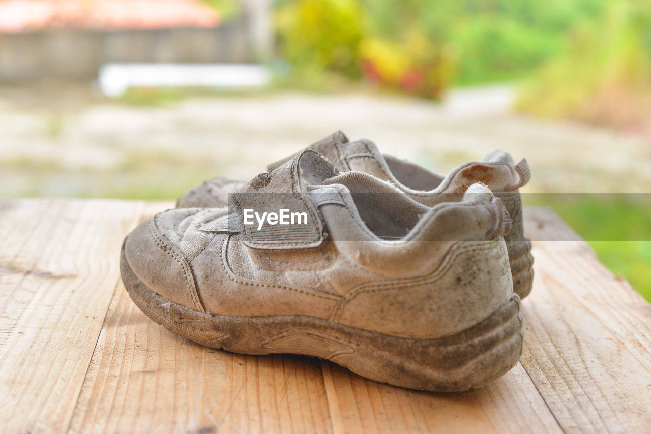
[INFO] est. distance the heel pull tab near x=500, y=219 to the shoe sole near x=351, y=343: 9.0 cm.
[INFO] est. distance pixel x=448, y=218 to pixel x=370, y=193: 6.9 cm.
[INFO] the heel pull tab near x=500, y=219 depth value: 44.5 cm.
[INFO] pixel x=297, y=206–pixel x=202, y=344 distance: 9.0 cm.
